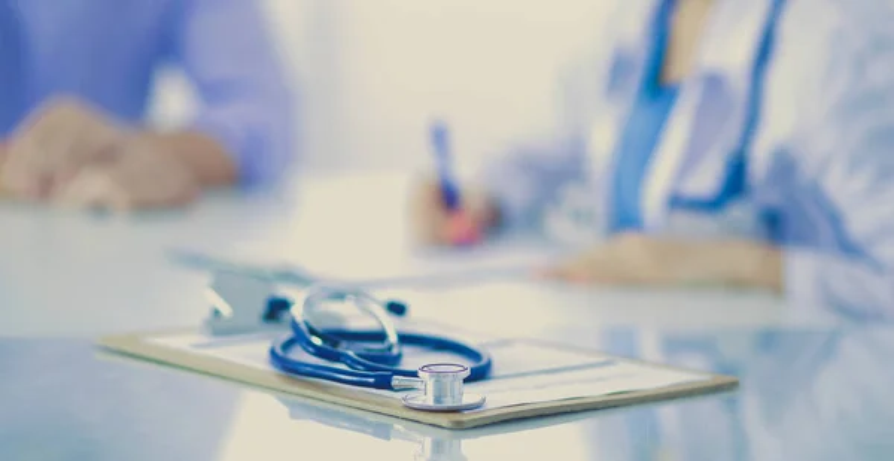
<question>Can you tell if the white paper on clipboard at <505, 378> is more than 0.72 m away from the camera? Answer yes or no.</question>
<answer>yes</answer>
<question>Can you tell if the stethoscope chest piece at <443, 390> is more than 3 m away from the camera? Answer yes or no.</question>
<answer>no</answer>
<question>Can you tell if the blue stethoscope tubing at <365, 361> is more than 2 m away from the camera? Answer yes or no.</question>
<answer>no</answer>
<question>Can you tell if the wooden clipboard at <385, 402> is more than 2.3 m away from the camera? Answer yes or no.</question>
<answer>no</answer>
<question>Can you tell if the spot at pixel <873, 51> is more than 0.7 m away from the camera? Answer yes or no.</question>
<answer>yes</answer>
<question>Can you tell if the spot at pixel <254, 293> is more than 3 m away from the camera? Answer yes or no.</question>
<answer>no</answer>
